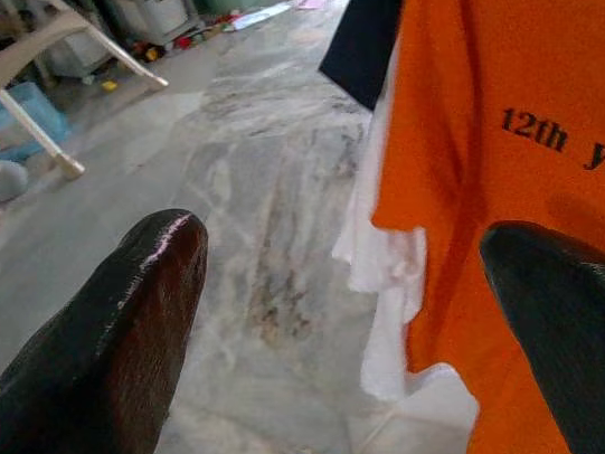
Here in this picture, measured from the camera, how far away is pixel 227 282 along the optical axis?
104.1 cm

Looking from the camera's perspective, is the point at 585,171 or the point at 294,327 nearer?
the point at 585,171

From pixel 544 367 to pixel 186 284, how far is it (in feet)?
0.220

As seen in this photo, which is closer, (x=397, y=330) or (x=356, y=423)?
(x=397, y=330)

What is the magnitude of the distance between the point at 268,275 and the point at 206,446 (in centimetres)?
36.1

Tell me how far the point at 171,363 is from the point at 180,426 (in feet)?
2.819

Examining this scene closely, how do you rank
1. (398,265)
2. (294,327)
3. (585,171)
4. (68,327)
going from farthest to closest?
(294,327)
(398,265)
(585,171)
(68,327)

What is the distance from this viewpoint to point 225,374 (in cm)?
89.5

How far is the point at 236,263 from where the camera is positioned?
3.522ft

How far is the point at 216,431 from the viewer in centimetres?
82.8

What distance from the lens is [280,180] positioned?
1235 mm

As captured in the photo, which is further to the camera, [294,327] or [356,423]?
[294,327]

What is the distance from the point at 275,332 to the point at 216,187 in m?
0.504

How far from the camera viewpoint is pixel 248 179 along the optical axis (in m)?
1.263

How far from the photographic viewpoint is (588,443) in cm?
6.8

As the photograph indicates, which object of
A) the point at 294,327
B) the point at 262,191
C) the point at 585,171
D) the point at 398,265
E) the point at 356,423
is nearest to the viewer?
the point at 585,171

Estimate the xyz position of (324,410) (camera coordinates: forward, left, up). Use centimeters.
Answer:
(81.0, -4.0, -32.4)

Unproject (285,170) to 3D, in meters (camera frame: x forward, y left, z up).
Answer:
(1.256, 0.045, 0.156)

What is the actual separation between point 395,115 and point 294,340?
68.4 centimetres

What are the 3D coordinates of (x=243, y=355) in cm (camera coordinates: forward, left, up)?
(91.3, 11.6, -25.3)

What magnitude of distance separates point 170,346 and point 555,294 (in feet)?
0.218

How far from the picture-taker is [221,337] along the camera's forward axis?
3.112ft

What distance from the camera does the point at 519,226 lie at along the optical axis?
0.093 meters
